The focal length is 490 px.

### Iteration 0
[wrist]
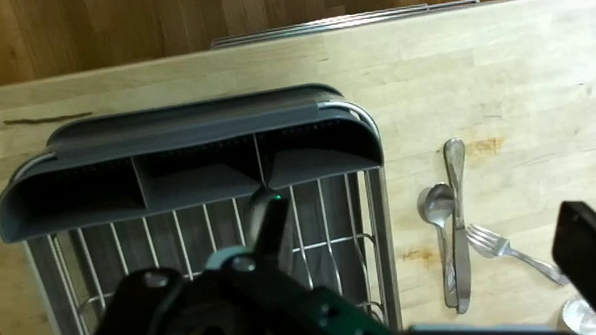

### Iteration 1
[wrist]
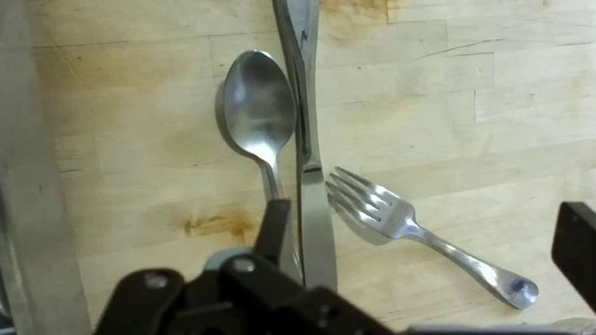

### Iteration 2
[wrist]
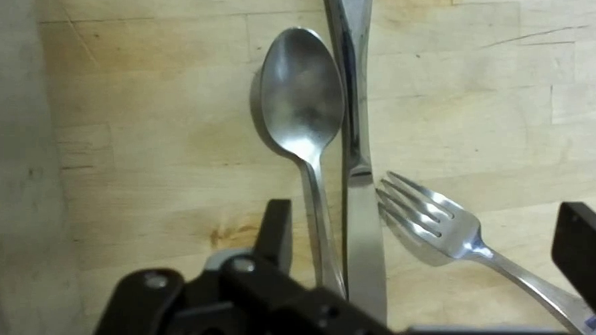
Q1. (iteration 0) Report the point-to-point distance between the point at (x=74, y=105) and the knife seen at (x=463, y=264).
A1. 505 mm

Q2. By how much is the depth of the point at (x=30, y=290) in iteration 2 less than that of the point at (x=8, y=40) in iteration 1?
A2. 40 mm

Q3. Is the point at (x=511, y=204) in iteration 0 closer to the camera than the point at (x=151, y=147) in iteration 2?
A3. no

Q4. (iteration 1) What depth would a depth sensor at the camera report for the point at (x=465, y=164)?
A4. 336 mm

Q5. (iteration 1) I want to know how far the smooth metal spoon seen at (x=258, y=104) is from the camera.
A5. 281 mm

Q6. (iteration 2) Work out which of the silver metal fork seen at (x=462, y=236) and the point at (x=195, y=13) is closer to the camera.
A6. the point at (x=195, y=13)

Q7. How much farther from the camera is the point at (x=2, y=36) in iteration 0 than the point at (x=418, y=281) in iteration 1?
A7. 932 mm

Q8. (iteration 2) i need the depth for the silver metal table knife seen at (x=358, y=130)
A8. 256 mm

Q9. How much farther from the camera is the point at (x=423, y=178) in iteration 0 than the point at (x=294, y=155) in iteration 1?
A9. 294 mm

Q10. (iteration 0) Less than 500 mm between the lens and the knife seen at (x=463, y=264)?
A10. no

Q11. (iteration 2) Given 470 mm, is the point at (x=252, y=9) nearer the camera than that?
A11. yes

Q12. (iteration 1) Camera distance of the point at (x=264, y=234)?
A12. 132 mm

